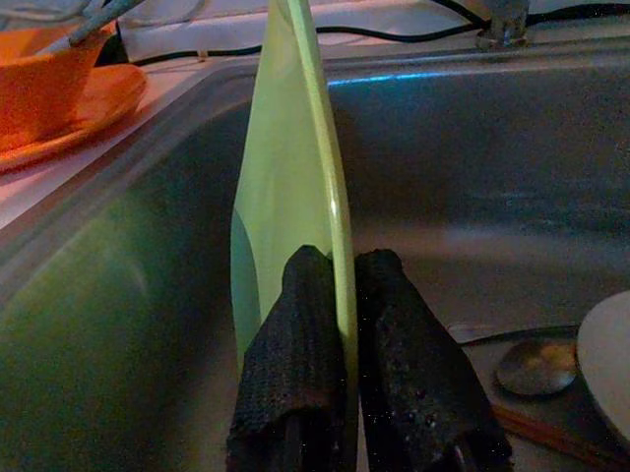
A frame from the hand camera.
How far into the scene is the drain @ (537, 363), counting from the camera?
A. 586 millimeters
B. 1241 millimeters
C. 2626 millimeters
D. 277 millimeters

D. 277 millimeters

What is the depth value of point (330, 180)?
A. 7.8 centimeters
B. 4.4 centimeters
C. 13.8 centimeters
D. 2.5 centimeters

A. 7.8 centimeters

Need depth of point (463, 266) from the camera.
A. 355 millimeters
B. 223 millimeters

A. 355 millimeters

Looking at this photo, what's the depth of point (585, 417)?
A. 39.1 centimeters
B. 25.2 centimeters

B. 25.2 centimeters

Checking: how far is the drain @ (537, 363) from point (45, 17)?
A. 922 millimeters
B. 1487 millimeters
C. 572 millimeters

C. 572 millimeters

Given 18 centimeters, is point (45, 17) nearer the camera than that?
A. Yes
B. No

B. No

